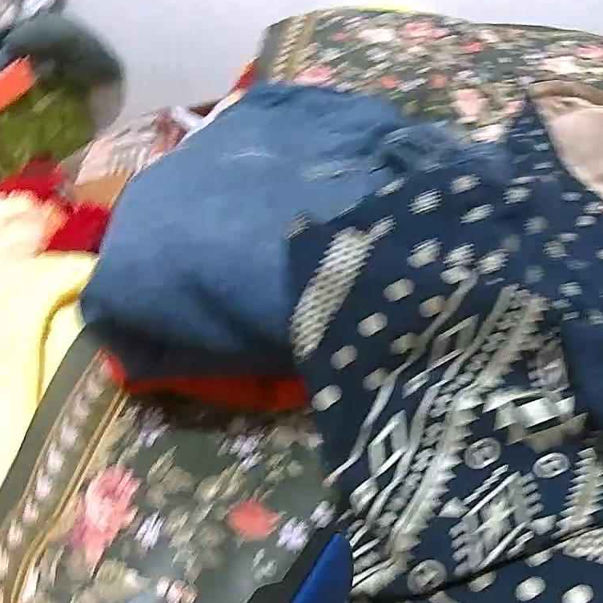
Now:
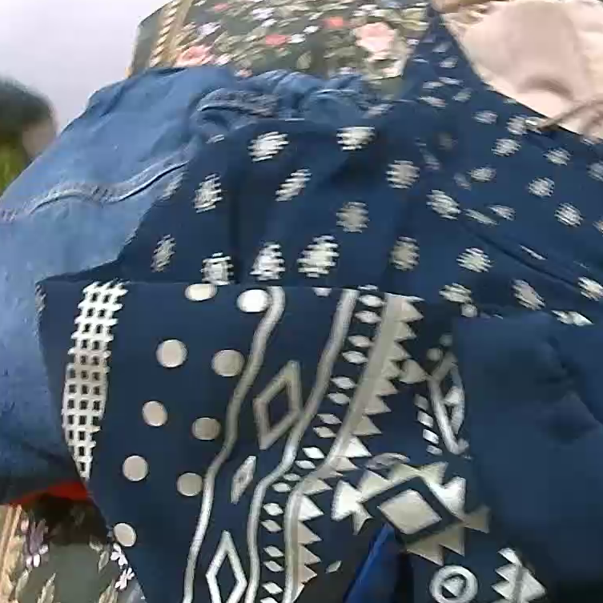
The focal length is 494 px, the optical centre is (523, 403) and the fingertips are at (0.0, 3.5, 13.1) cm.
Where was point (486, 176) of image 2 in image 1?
[571, 238]
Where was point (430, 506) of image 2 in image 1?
[549, 411]
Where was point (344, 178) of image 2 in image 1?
[506, 218]
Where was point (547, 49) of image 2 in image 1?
out of view
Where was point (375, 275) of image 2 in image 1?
[519, 281]
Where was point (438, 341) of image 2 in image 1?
[552, 329]
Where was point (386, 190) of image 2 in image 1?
[524, 232]
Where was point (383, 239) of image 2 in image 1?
[523, 261]
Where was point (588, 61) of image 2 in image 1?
out of view
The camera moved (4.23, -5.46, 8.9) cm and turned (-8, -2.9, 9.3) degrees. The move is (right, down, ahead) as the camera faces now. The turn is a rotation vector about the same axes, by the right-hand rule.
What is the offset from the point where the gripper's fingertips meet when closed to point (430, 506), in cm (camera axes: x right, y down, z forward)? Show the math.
Same point in image 1: (549, 411)
Lens distortion: small
With the camera's turn undone = (549, 411) rotated by (8, 2.9, -9.3) degrees = (570, 335)
Disparity in y = 335 − 506 = -171 px
Pixels from centre = 335 − 403 = -68 px
Depth = (focal length × move down − pixels from centre × move ahead) / disparity = (494 × (-5.46) − (-68) × 8.9) / (-171) = (-2697.24 − (-605.2)) / (-171) = -2092.04 / (-171) = 12.2 cm
Right of the camera = (x − centre x) × depth / focal length = (430 − 523) × 12.2 / 494 = -2.3 cm
Down from the camera = (y − centre y) × depth / focal length = (506 − 403) × 12.2 / 494 = 2.5 cm
Offset = (right, down, depth) − fingertips = (-2.3, 2.5, 12.2) − (0.0, 3.5, 13.1) = (-2.3, -1.0, -0.9) cm
Is that point where the fingertips would close? maybe
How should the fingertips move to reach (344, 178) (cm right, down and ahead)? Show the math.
Same point in image 1: (506, 218)
Lens distortion: too large to triangulate
Depth ≈ 13.7 cm
Right of the camera ≈ -5.7 cm
Down from the camera ≈ -7.1 cm
Offset = (right, down, depth) − fingertips = (-5.7, -7.1, 13.7) − (0.0, 3.5, 13.1) = (-5.7, -10.6, 0.6) cm
Is that point where the fingertips would close? no
